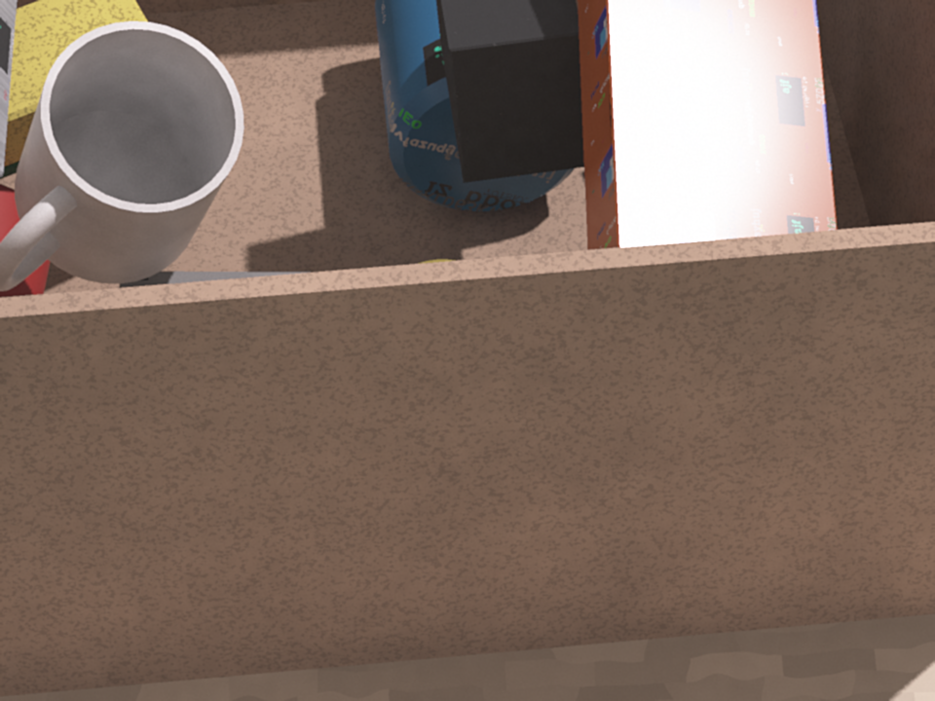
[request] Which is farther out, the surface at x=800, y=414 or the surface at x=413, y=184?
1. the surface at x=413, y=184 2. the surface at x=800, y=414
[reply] 1
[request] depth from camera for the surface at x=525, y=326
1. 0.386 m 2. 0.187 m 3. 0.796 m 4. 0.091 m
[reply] 3
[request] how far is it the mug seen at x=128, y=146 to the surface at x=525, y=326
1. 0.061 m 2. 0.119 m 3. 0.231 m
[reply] 3
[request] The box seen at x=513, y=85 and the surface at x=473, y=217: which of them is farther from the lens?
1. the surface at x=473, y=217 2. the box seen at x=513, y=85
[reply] 1
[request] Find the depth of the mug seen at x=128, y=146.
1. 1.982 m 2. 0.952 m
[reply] 2
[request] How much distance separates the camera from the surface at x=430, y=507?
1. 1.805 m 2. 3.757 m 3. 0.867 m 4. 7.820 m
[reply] 3
